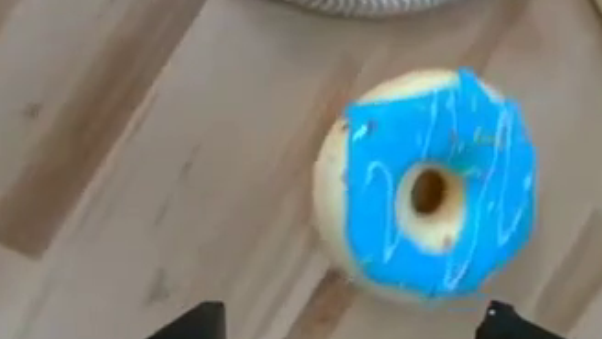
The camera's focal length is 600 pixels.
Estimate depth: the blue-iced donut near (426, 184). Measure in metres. 0.223 m
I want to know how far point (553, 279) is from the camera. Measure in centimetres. 28.3 cm
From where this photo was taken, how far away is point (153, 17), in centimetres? 20.9 cm
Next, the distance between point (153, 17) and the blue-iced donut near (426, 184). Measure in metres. 0.114 m
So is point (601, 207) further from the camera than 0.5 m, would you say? no
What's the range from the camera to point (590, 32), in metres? 0.267 m
